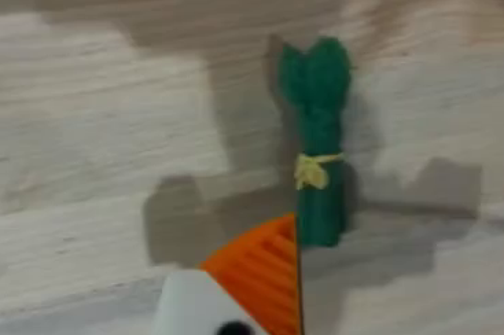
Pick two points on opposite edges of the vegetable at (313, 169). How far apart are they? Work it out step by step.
Actual span ~ 9.5 cm
Edge pixels: (313, 44), (313, 246)
Span in pixels = 246 - 44 = 202 px
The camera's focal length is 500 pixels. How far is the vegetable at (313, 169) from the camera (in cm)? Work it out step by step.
Distance = focal length * actual span / span in pixels = 500 * 9.5 / 202 = 23.5 cm
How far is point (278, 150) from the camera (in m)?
0.252
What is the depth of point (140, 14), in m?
0.217
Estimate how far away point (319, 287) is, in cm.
28.4
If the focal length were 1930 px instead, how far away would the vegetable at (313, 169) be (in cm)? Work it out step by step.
Distance = focal length * actual span / span in pixels = 1930 * 9.5 / 202 = 90.8 cm
